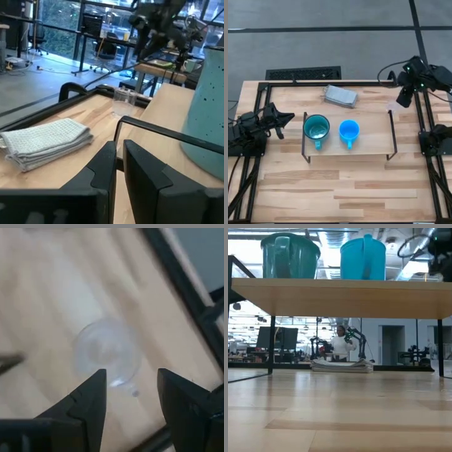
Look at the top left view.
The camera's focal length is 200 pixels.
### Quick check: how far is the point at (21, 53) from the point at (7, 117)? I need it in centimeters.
Around 300 cm.

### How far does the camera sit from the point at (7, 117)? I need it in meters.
Around 2.20 m.

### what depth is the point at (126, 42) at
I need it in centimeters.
Around 407 cm.

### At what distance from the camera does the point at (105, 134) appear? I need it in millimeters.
Around 518 mm.

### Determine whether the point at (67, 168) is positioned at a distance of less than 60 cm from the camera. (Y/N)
Y.

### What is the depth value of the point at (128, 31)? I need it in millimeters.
Around 4285 mm.

